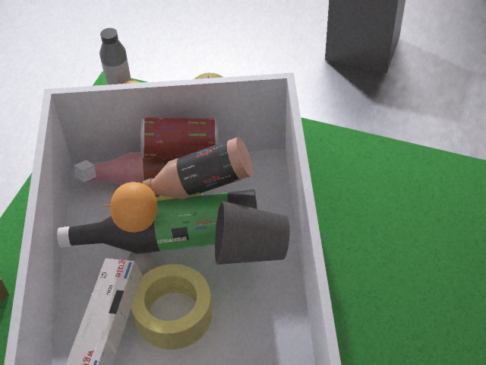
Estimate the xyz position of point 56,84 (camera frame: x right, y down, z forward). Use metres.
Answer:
(-0.605, -0.319, 2.485)

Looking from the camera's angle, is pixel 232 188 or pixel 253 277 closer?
pixel 253 277

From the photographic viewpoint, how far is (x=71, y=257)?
1214 millimetres

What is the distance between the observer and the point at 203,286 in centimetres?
111.7

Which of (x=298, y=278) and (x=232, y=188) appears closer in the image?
(x=298, y=278)

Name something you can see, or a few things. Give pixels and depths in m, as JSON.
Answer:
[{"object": "block", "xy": [85, 170], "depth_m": 1.237}, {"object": "cup", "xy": [250, 235], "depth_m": 1.036}]

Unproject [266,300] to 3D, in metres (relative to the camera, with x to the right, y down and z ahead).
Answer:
(0.036, 0.178, 1.153)

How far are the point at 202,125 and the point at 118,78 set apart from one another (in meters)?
0.270

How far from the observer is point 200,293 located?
3.639 ft

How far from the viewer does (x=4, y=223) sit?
1.266 m

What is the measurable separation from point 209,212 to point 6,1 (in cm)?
197.4

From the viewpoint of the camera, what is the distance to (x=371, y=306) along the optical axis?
45.12 inches

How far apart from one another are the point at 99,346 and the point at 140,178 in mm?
331

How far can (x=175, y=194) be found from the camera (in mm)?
1116

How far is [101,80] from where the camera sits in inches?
58.33

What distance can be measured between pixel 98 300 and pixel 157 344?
0.109 m

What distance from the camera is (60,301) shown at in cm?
116.3

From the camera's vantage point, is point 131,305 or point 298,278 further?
point 298,278
